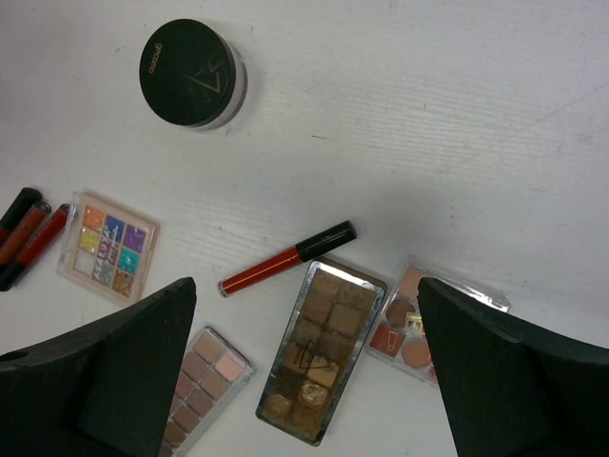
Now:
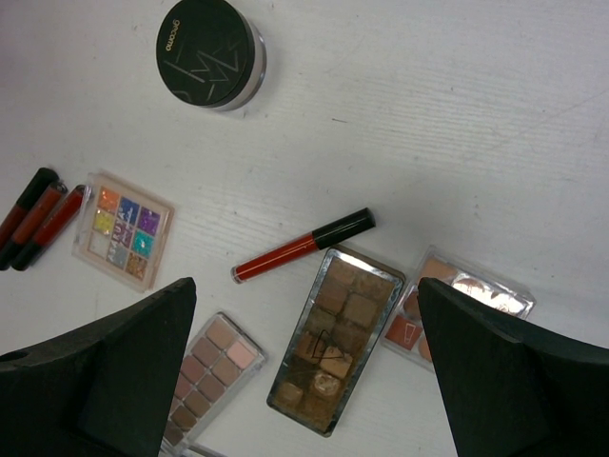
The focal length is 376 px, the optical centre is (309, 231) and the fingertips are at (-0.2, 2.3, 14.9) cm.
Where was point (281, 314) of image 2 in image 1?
[267, 326]
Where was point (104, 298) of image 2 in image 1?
[90, 316]
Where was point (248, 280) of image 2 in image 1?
[235, 294]
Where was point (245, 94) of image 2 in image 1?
[228, 113]
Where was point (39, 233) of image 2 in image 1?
[23, 253]
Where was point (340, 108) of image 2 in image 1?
[319, 125]
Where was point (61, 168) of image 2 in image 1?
[45, 188]
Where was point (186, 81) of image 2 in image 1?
[170, 101]
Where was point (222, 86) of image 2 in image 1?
[205, 106]
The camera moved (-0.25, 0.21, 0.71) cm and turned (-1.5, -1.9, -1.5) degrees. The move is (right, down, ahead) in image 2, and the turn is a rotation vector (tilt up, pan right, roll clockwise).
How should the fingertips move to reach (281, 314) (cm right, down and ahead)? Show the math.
In image 1: (267, 326)
Lens distortion: small
Without the rotation = (267, 326) rotated by (1.5, 1.9, 1.5) degrees = (277, 314)
Shift in x = 277 − 281 = -4 px, too small to triangulate
Depth by eye ≈ 26.2 cm
Right of the camera = (x − centre x) × depth ÷ focal length = (281 − 309) × 26.2 ÷ 376 = -2.0 cm
Down from the camera = (y − centre y) × depth ÷ focal length = (314 − 231) × 26.2 ÷ 376 = 5.8 cm
Offset = (right, down, depth) − fingertips = (-2.0, 5.8, 26.2) − (-0.2, 2.3, 14.9) = (-1.8, 3.5, 11.3) cm
Between the fingers? no
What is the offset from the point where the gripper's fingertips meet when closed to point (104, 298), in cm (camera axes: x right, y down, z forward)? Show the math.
In image 1: (90, 316)
Lens distortion: small
Without the rotation = (90, 316) rotated by (1.5, 1.9, 1.5) degrees = (106, 299)
Shift in x = 106 − 104 = 2 px, too small to triangulate
Depth by eye ≈ 30.5 cm
Right of the camera ≈ -16.8 cm
Down from the camera ≈ 5.5 cm
Offset = (right, down, depth) − fingertips = (-16.8, 5.5, 30.5) − (-0.2, 2.3, 14.9) = (-16.6, 3.2, 15.6) cm
Between the fingers? no
